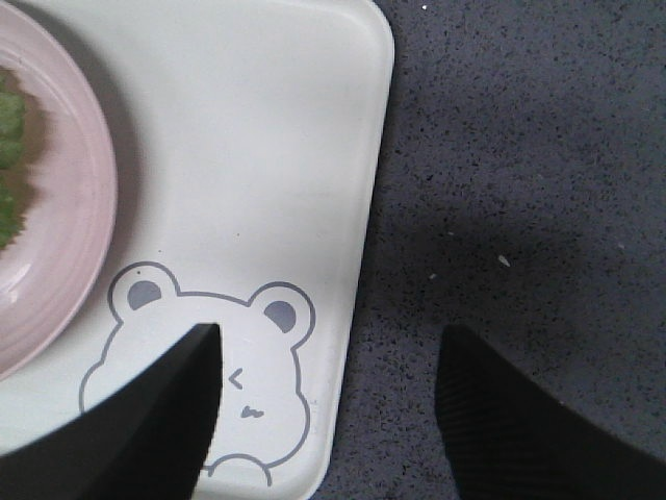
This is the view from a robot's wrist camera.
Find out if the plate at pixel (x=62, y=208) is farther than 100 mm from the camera Yes.
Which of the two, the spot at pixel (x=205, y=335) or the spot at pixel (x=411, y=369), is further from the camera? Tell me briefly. The spot at pixel (x=411, y=369), I'd say.
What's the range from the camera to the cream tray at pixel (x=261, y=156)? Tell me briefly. Roughly 270 mm from the viewpoint.
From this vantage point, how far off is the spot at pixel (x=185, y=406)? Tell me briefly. About 90 mm.
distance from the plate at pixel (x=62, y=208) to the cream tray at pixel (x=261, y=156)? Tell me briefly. Straight line: 102 mm.
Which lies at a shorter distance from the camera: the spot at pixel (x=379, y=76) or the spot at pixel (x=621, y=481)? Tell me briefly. the spot at pixel (x=621, y=481)
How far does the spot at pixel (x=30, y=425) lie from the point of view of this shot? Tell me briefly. Maybe 259 mm.
